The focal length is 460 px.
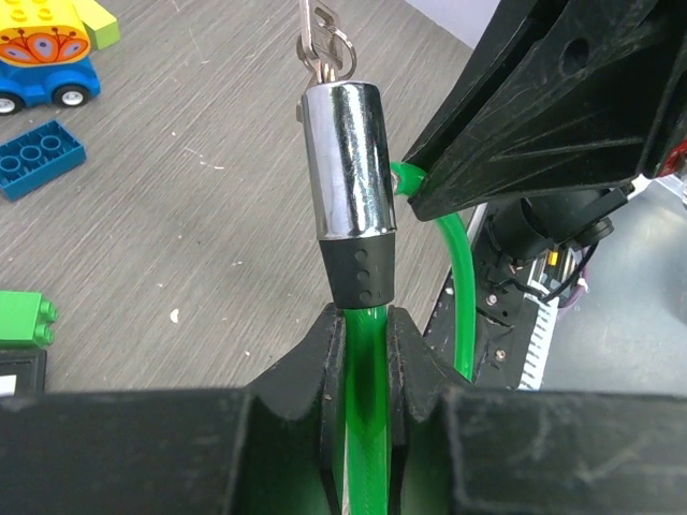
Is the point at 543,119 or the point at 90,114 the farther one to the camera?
the point at 90,114

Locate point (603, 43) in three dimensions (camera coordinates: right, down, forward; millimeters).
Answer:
(61, -51, 105)

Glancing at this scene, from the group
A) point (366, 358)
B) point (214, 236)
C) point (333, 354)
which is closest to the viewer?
point (333, 354)

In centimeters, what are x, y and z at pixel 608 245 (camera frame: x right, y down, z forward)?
(32.8, -1.5, 55.3)

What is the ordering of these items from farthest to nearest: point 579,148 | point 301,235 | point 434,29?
point 434,29 > point 301,235 > point 579,148

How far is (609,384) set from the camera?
0.469m

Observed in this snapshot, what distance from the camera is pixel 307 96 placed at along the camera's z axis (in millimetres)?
117

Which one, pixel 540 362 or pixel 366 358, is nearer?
pixel 366 358

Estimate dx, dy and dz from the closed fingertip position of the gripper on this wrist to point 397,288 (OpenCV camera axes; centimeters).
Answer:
(4.6, 1.0, 28.9)

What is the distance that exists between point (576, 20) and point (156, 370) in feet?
1.108

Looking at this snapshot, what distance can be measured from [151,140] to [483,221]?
1.110ft

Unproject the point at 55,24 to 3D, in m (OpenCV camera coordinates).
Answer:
(-0.209, -0.170, 0.349)

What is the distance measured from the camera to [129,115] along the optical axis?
423mm

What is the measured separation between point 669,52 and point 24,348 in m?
0.372

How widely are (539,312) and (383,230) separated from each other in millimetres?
413

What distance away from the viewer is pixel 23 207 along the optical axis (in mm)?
364

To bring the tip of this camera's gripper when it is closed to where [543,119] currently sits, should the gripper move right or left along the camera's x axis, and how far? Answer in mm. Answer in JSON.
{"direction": "right", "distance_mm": 56}

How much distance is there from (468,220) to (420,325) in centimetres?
14.3

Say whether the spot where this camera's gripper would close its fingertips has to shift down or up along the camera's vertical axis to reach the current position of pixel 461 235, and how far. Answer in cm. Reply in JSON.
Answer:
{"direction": "up", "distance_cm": 2.8}

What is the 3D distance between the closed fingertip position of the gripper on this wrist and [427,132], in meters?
0.070

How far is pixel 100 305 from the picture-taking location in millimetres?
354

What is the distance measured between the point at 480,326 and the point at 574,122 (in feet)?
1.063

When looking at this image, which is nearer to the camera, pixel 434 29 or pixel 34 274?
pixel 34 274

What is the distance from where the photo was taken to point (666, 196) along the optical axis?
24.96 inches

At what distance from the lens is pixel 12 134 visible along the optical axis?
38.4 cm

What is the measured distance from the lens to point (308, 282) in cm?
41.3

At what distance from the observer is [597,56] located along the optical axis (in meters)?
0.108
